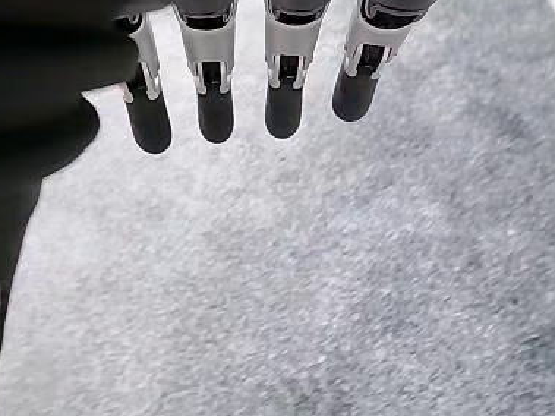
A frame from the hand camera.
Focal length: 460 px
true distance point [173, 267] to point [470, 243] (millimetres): 402
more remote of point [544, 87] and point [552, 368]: point [544, 87]
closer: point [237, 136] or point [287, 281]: point [287, 281]
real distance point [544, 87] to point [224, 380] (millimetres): 654
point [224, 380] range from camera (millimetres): 556
